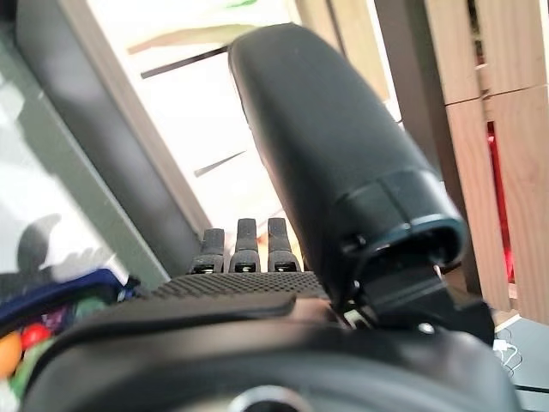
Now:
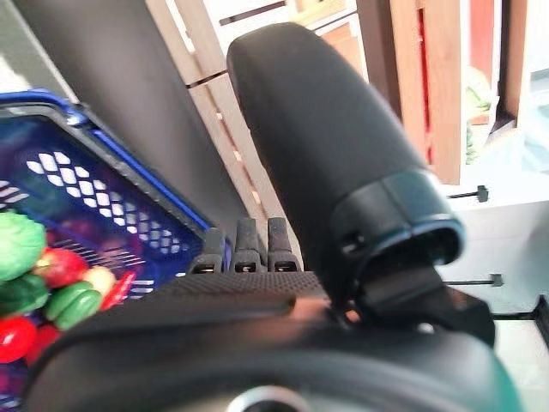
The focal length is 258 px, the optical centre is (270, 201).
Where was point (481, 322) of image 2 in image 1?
on the gripper
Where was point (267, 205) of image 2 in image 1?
hidden
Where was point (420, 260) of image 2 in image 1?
on the gripper
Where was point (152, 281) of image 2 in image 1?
hidden
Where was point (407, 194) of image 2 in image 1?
on the gripper
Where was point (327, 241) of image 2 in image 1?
on the gripper
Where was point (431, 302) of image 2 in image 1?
on the gripper
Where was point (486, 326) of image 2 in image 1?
on the gripper
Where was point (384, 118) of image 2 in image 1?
on the gripper
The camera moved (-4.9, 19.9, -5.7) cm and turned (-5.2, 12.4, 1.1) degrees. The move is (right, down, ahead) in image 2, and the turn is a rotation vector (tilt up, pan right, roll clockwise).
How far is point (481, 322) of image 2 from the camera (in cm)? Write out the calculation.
Same point in image 1: it moves with the camera, so can't triangulate
Estimated depth ≈ 5.5 cm
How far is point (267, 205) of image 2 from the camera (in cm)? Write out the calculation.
Same point in image 1: hidden, so can't triangulate
Estimated depth ≈ 47.9 cm
